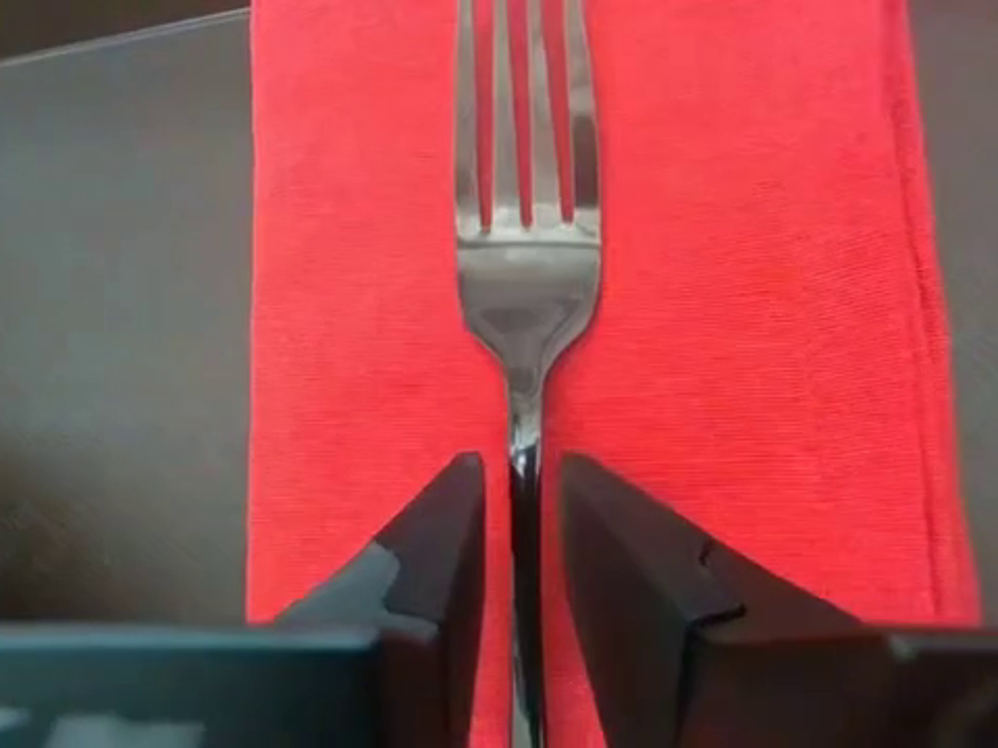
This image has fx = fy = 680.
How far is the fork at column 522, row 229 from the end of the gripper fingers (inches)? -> Estimated at 1.7 in.
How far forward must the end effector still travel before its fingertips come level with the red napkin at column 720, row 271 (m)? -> Something like 0.011 m.
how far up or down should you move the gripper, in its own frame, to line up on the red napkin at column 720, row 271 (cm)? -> Move 3.3 cm up.
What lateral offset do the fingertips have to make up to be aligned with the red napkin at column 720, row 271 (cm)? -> 3.0 cm right or so.
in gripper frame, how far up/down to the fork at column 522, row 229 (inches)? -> You'd move 1.5 in up.
